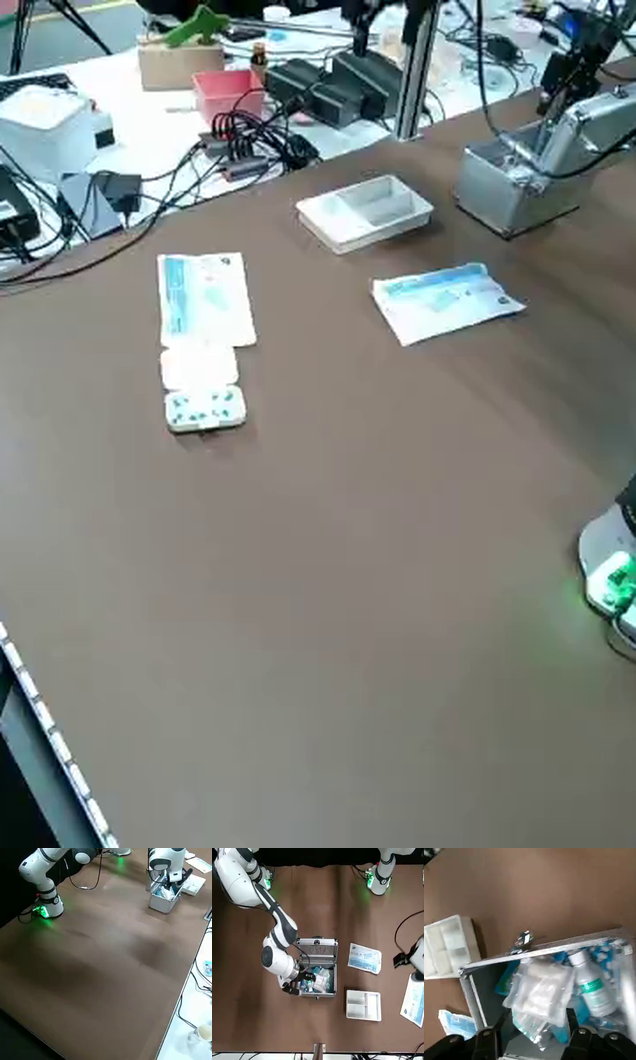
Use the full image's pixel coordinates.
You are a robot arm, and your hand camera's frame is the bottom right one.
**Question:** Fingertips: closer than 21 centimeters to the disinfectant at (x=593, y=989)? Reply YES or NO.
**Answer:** YES

